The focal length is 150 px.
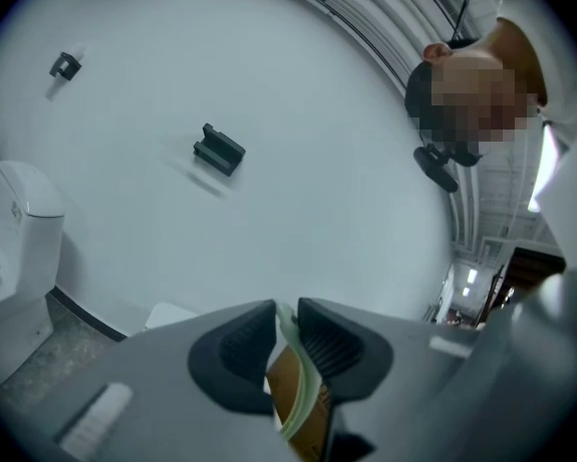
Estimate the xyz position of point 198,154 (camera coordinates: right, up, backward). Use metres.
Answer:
(-0.344, 0.293, -0.483)

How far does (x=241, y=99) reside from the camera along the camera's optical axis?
1.667ft

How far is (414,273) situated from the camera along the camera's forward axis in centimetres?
134.2

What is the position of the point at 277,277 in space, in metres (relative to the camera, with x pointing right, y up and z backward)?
(-0.052, -0.223, -0.701)

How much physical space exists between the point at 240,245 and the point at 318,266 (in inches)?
16.53

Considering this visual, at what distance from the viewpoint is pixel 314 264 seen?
30.38 inches

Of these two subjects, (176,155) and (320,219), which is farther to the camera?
(320,219)

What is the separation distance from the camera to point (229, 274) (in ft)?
2.00

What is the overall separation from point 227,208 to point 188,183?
0.18m

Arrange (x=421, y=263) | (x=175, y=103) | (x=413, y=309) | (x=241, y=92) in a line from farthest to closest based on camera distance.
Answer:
(x=413, y=309) → (x=421, y=263) → (x=241, y=92) → (x=175, y=103)

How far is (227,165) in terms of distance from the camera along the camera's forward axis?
47.5cm

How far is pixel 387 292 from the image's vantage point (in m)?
1.14

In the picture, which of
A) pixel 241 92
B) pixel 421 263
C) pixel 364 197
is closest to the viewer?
pixel 241 92

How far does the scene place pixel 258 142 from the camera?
57.2 cm

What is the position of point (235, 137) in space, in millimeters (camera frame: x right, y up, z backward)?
(-215, 383, -533)

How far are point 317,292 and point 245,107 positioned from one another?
986mm

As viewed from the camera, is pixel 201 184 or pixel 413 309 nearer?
pixel 201 184

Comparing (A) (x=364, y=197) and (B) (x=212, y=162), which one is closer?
(B) (x=212, y=162)

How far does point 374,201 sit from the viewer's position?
889 millimetres

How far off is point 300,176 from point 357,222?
1.460 ft

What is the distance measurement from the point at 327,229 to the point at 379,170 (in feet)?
1.89

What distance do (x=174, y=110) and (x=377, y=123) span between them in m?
1.20

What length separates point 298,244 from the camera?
71.6cm
